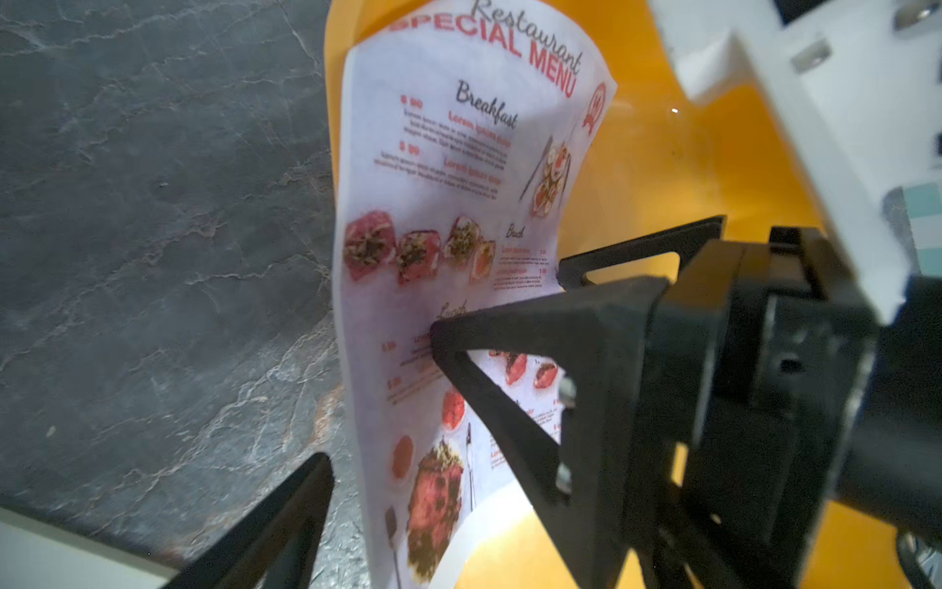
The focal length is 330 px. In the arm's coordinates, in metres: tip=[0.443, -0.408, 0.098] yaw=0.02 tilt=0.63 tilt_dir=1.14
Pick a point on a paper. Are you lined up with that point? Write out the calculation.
Paper: at (479, 89)
Spot straight below the gripper: (442, 425)
Error right in the image ≈ 0.003 m
Error up in the image ≈ 0.114 m
Image right, in the arm's axes = (cos(yaw), sin(yaw)) = (cos(0.02), sin(0.02)) = (1.000, 0.020)
Image up, in the arm's axes = (-sin(yaw), cos(yaw)) = (-0.020, 1.000)
Move = error right × image right + error up × image up = 0.003 × (1.000, 0.020) + 0.114 × (-0.020, 1.000) = (0.001, 0.114) m
New position = tip + move = (0.443, -0.408) + (0.001, 0.114) = (0.444, -0.294) m
Length of the move = √(0.001² + 0.114²) = 0.114 m
Lined up (within 0.02 m)? 0.114 ≥ 0.02, so no
